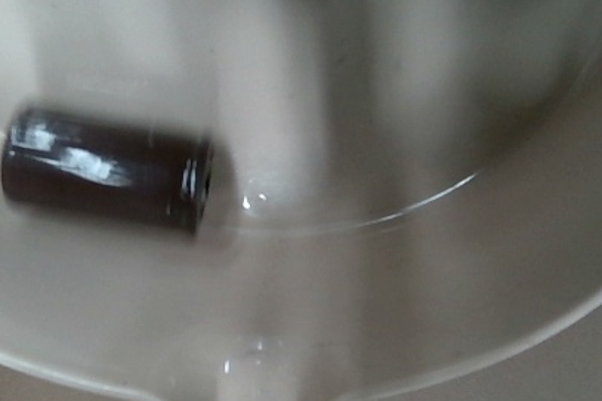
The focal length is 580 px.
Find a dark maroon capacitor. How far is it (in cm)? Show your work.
Location: (105, 167)
Opposite edges: (2, 150), (209, 190)
Apparent size = sqrt((209 - 2)^2 + (190 - 150)^2) = 211 px
Physical size: about 5.9 cm
Depth = focal length * physical size / apparent size = 580 * 5.9 / 211 = 16.2 cm
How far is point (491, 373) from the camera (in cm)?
21.7
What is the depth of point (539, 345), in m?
0.211
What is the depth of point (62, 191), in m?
0.168
